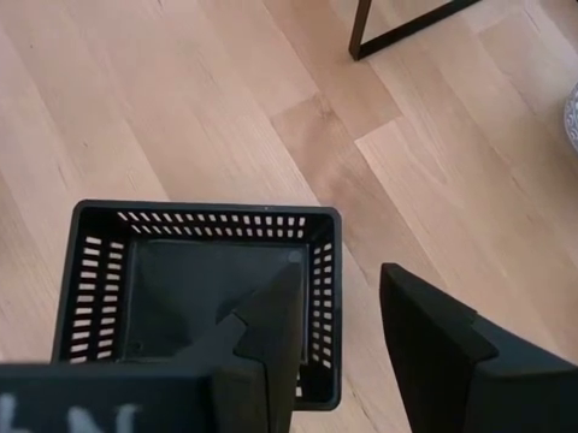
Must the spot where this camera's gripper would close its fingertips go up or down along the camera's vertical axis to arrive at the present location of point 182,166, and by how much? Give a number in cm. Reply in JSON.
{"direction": "up", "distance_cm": 5.7}

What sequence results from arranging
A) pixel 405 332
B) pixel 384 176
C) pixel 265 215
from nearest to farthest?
pixel 405 332 → pixel 265 215 → pixel 384 176

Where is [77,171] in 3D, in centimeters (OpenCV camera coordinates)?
(-15.6, -3.4, 29.7)

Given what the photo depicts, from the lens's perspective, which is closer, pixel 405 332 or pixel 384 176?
pixel 405 332

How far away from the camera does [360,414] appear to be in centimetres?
26.4

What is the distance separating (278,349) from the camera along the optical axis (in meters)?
0.07

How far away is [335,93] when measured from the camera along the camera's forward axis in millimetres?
315

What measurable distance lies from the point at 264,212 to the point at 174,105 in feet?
0.45

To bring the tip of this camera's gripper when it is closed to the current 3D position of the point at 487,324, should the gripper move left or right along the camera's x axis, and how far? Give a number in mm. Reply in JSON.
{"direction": "right", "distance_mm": 20}

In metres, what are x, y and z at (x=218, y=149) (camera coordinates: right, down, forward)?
(-0.053, -0.051, 0.303)

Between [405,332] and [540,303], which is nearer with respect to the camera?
[405,332]

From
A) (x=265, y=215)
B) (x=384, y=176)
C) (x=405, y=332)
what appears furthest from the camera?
(x=384, y=176)

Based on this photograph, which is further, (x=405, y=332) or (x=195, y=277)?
(x=195, y=277)

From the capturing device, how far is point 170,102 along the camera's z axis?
12.22 inches

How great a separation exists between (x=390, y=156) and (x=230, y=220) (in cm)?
13.9

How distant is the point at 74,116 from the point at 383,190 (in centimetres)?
24.4

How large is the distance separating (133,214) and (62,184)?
9.1 centimetres

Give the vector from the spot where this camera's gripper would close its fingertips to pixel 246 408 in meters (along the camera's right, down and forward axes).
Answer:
(-0.021, 0.003, -0.063)

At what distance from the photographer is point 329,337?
0.23 m

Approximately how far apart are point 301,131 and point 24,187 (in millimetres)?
209

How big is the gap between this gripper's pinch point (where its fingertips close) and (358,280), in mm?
181

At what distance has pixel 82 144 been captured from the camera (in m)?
0.30

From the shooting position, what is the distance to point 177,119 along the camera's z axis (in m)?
0.31

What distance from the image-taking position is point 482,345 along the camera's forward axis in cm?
6.1

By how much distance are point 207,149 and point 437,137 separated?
182 millimetres

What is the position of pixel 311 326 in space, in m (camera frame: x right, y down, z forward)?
(0.015, 0.074, 0.263)

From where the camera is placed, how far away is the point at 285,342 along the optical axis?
0.238 ft
